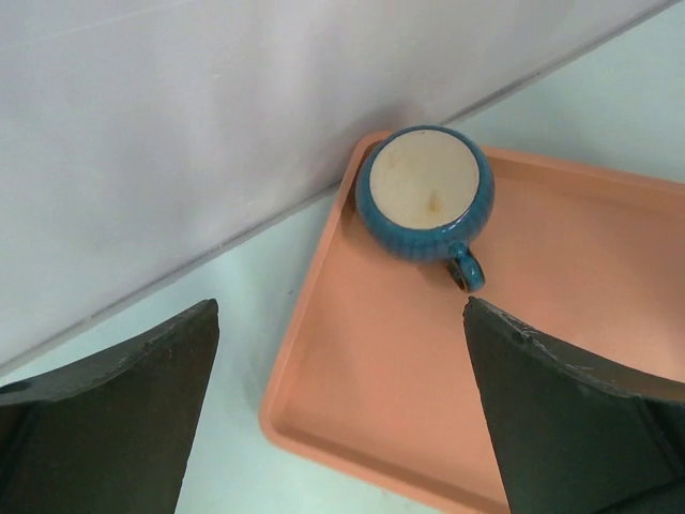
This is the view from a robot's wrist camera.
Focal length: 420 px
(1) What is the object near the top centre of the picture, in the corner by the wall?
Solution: It is a blue mug with a pale top facing the camera.
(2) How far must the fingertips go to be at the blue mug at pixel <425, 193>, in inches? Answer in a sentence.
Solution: The gap from the gripper tips to the blue mug at pixel <425, 193> is around 4.4in.
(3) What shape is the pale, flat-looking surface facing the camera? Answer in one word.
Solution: Round
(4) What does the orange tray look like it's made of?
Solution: Smooth plastic
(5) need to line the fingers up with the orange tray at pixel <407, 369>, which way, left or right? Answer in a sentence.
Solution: With the gripper as reference, the orange tray at pixel <407, 369> sits to the right.
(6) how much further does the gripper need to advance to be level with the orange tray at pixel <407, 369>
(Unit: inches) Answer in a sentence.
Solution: Depth-wise, along the approach, the orange tray at pixel <407, 369> lies in front of the fingers by 1.3in.
